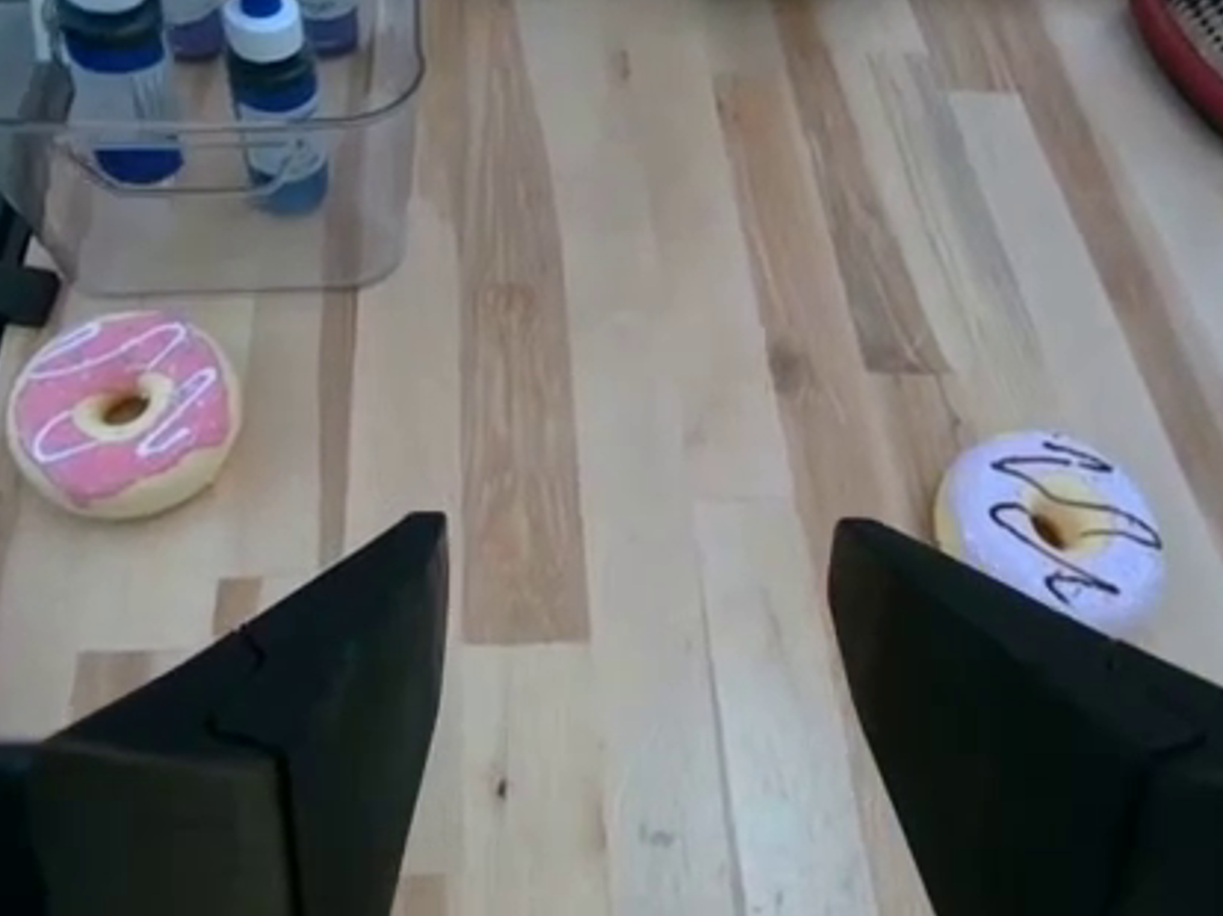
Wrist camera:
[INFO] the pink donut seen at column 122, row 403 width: 78mm
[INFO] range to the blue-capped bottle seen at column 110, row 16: 341mm
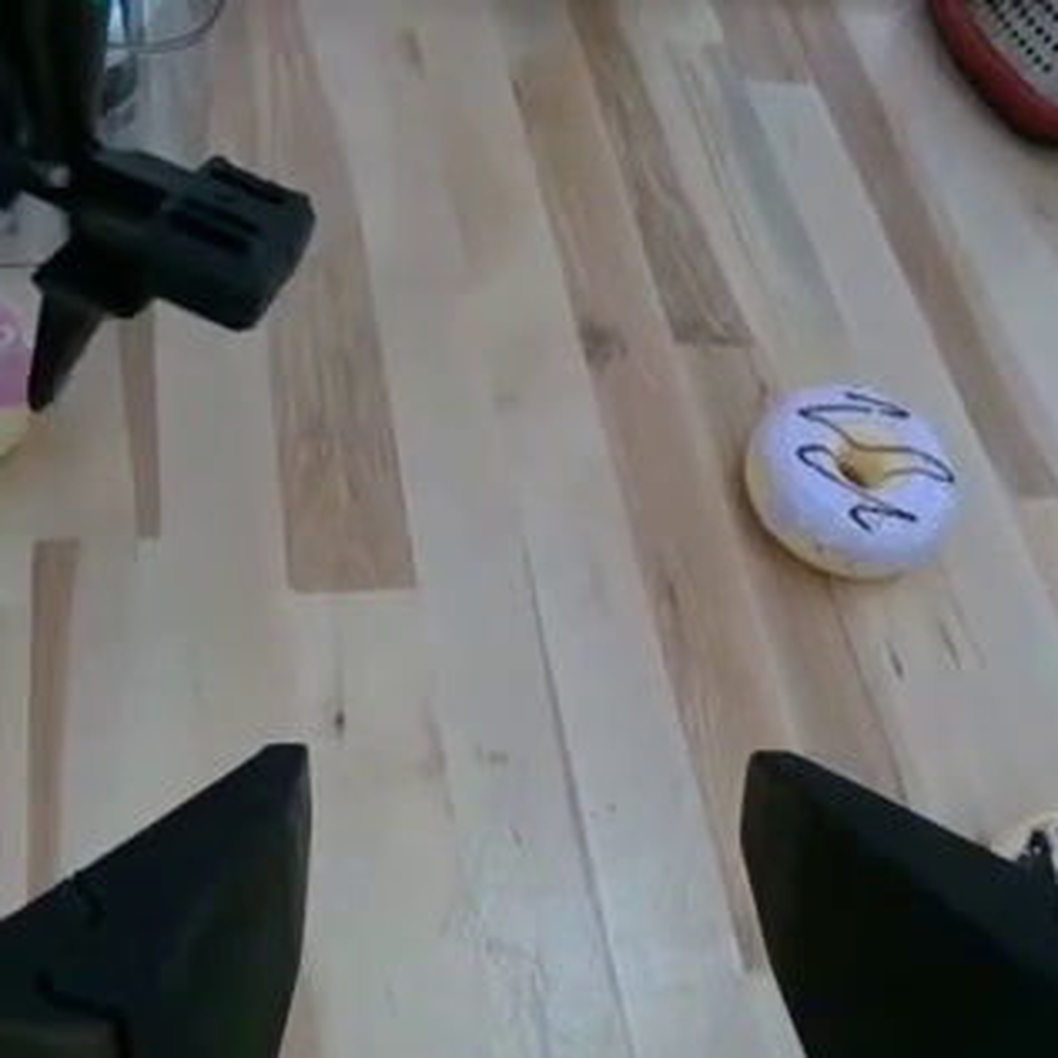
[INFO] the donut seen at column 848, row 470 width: 81mm
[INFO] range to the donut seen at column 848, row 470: 434mm
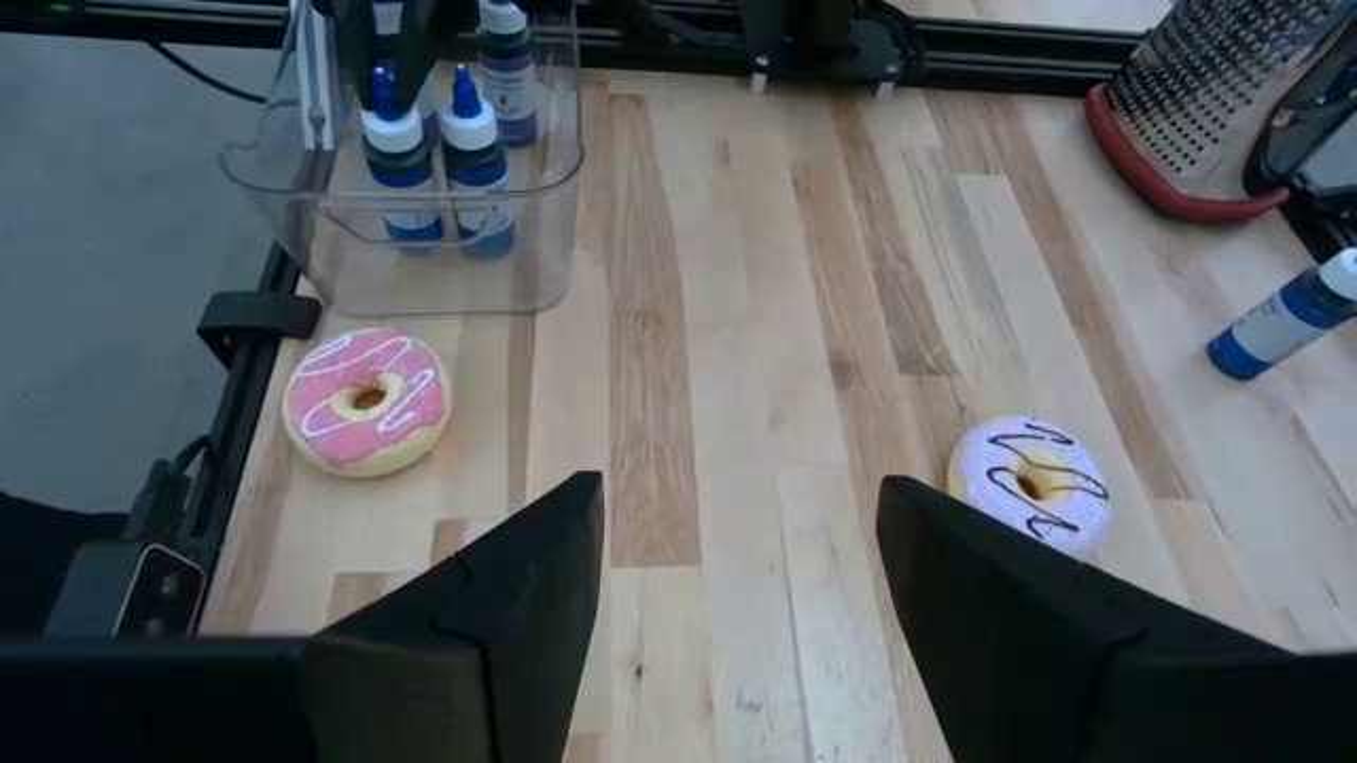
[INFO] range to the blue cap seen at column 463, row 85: 345mm
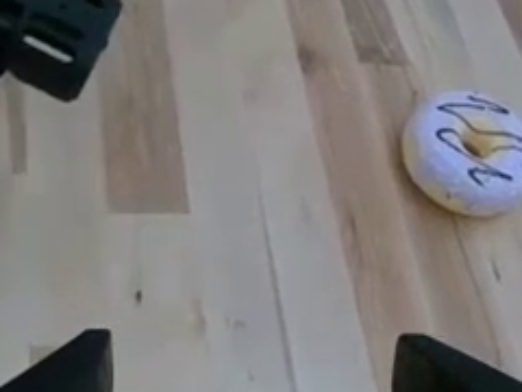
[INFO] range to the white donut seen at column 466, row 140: 431mm
